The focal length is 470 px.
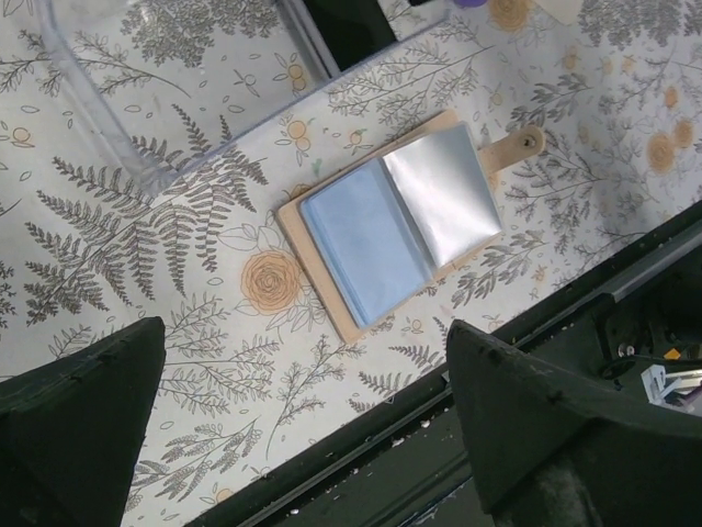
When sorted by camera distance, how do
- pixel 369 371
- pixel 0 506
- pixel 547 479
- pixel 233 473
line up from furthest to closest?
1. pixel 369 371
2. pixel 233 473
3. pixel 547 479
4. pixel 0 506

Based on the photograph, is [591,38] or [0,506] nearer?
[0,506]

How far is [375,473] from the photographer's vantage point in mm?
338

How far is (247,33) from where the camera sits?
0.29m

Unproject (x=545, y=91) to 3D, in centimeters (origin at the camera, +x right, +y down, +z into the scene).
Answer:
(16.0, -14.2, 40.6)

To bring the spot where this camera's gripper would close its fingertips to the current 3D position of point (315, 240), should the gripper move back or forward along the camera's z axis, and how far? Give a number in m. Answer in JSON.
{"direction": "forward", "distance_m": 0.151}

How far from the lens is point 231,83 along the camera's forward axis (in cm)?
28.2

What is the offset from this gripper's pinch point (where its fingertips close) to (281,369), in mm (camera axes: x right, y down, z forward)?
(-30, 48, 154)

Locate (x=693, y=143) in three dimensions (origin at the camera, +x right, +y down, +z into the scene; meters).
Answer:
(0.341, -0.120, 0.502)

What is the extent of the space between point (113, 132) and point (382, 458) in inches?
10.93

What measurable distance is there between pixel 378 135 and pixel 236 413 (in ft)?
0.68

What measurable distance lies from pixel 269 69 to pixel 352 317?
16.9 cm

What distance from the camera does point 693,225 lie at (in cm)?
50.7

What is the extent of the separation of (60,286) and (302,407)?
6.49 inches

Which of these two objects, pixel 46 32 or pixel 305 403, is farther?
pixel 305 403

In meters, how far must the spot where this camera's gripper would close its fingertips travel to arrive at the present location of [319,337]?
0.17

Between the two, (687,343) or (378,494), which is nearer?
(378,494)

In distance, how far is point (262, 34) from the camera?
0.29 metres

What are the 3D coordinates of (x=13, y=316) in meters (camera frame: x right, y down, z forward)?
(-0.177, 0.028, 0.231)

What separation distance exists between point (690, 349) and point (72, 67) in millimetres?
569

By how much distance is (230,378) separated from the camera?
287 millimetres

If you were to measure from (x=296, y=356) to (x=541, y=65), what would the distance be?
0.31 m

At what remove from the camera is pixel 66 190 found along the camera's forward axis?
24.1cm

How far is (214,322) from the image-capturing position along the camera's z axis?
0.922 feet

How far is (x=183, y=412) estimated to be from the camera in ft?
0.90

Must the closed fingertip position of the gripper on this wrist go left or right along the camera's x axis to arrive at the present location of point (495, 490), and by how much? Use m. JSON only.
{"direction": "right", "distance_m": 0.049}

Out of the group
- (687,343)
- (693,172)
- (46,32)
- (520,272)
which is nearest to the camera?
(46,32)
